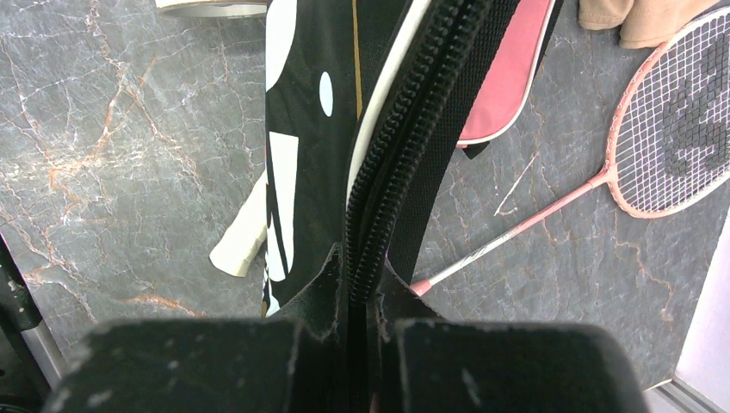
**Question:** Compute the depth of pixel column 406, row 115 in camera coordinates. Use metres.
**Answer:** 0.076 m

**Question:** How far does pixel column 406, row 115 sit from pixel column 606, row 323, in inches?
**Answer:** 20.1 in

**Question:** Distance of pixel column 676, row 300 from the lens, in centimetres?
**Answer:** 48.7 cm

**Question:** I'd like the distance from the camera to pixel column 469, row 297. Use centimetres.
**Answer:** 37.6 cm

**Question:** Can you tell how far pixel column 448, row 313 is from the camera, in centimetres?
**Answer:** 37.5 cm

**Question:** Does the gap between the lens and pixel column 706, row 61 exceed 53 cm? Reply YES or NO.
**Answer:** NO

